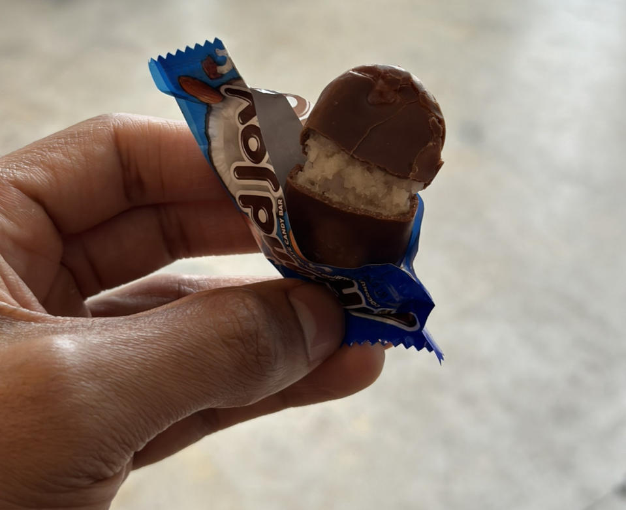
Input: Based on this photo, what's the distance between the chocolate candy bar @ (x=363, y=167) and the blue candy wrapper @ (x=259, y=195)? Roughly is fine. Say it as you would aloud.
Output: One inch
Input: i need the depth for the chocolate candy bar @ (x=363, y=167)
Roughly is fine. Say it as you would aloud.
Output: Eight inches
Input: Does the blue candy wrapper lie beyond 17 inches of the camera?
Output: No
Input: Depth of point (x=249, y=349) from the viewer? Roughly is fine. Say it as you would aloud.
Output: Eight inches
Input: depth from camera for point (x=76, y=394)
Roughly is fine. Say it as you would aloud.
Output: Eight inches
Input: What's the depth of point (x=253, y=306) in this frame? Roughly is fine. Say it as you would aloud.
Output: Eight inches
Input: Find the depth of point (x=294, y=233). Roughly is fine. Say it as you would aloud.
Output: Nine inches
